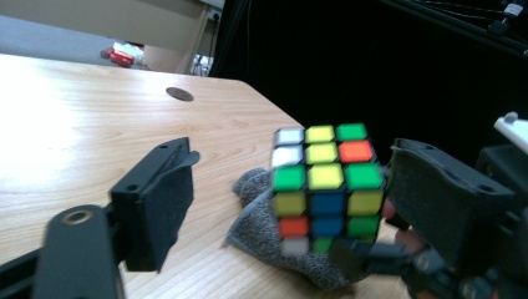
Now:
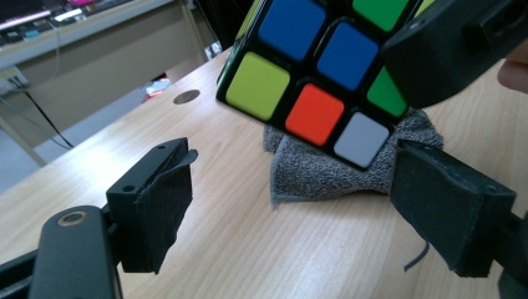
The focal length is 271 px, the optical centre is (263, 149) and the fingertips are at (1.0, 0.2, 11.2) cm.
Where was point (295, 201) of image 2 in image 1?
[243, 250]
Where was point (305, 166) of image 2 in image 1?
[271, 228]
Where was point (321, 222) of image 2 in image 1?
[257, 281]
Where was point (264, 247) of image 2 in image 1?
[202, 277]
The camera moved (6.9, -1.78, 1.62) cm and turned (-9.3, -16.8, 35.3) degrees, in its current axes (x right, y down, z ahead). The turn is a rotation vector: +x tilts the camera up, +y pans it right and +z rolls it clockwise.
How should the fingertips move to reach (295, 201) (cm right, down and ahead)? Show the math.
In image 1: (243, 250)
Lens distortion: small
Corrected for the turn = (243, 250) rotated by (9.3, 16.8, -35.3) degrees = (368, 177)
Disparity in x = 368 - 295 = 73 px
Pixels from centre = 368 - 263 = 105 px
Depth = (focal length * move right - pixels from centre * move ahead) / disparity = (271 * 6.9 - 105 * 1.62) / 73 = (1869.9 - 170.1) / 73 = 1699.8 / 73 = 23.3 cm
Right of the camera = (x - centre x) * depth / focal length = (295 - 263) * 23.3 / 271 = 2.8 cm
Down from the camera = (y - centre y) * depth / focal length = (201 - 149) * 23.3 / 271 = 4.5 cm
From the fingertips = (right, down, depth) - fingertips = (2.8, 4.5, 23.3) - (1.0, 0.2, 11.2) = (1.8, 4.3, 12.1) cm
Would the fingertips close on that exact spot? no
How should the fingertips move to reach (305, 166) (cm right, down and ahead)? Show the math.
In image 1: (271, 228)
Lens distortion: small
Corrected for the turn = (271, 228) rotated by (9.3, 16.8, -35.3) degrees = (381, 144)
Disparity in x = 381 - 305 = 76 px
Pixels from centre = 381 - 263 = 118 px
Depth = (focal length * move right - pixels from centre * move ahead) / disparity = (271 * 6.9 - 118 * 1.62) / 76 = (1869.9 - 191.16) / 76 = 1678.74 / 76 = 22.1 cm
Right of the camera = (x - centre x) * depth / focal length = (305 - 263) * 22.1 / 271 = 3.4 cm
Down from the camera = (y - centre y) * depth / focal length = (166 - 149) * 22.1 / 271 = 1.4 cm
From the fingertips = (right, down, depth) - fingertips = (3.4, 1.4, 22.1) - (1.0, 0.2, 11.2) = (2.4, 1.2, 10.9) cm
Would the fingertips close on that exact spot? no
